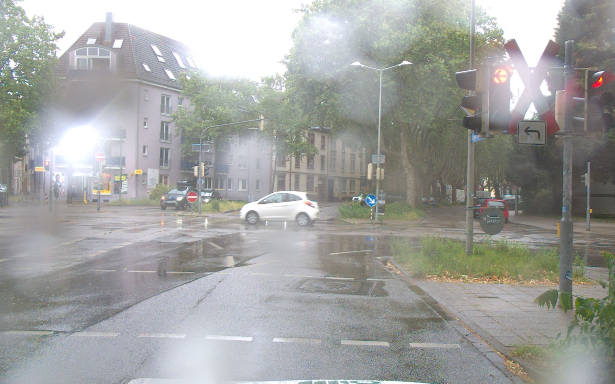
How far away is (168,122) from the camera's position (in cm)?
5633

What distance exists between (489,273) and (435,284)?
130 cm

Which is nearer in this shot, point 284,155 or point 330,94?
point 330,94

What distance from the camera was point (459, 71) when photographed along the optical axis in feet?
23.6

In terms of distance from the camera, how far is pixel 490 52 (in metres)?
7.08

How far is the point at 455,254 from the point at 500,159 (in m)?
4.33

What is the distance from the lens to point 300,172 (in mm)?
79577

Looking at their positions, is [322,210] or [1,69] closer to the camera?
[322,210]

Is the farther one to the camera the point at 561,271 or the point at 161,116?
the point at 161,116

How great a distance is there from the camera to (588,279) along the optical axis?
9317 mm

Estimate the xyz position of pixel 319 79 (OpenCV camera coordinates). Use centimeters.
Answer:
(54, -776, 3857)

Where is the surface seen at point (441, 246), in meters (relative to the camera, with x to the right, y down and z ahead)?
(2.75, 1.16, 11.03)

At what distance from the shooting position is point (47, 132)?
124 feet

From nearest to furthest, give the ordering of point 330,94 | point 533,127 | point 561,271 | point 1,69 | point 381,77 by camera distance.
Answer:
point 533,127 < point 561,271 < point 381,77 < point 330,94 < point 1,69

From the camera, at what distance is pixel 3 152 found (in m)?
56.0

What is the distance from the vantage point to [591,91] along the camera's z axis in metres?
6.97

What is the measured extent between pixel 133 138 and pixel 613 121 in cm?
5108

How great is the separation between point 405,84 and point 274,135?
3138cm

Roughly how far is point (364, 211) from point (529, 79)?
26.0m

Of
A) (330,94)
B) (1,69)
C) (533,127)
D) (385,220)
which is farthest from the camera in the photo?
(1,69)

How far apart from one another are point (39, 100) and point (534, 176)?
38336 millimetres

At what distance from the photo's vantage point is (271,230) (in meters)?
18.6

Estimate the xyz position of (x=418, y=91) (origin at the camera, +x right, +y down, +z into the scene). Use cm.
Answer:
(760, -663, 3700)
